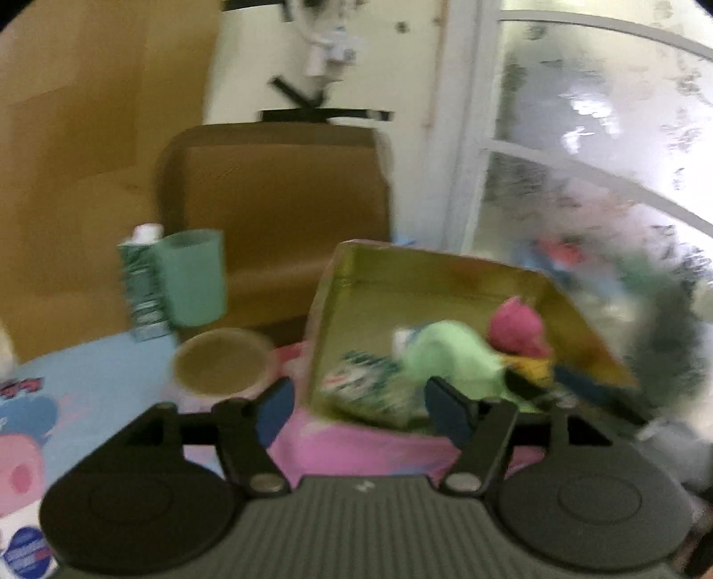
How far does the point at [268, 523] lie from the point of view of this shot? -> Approximately 46 mm.
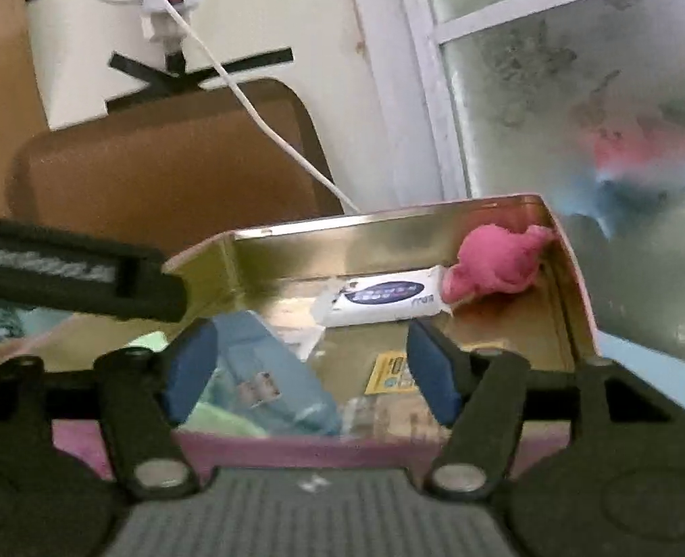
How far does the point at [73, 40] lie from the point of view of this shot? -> Approximately 443 mm.
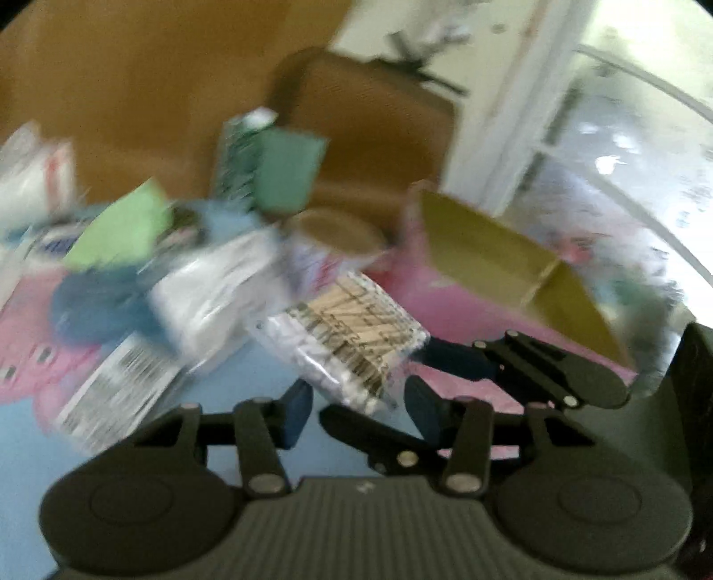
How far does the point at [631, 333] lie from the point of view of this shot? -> Approximately 485 mm.
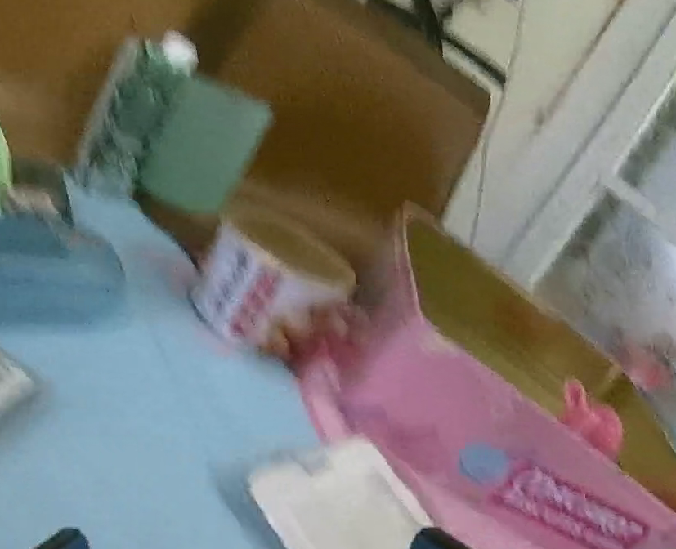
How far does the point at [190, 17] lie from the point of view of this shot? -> Approximately 473 mm.
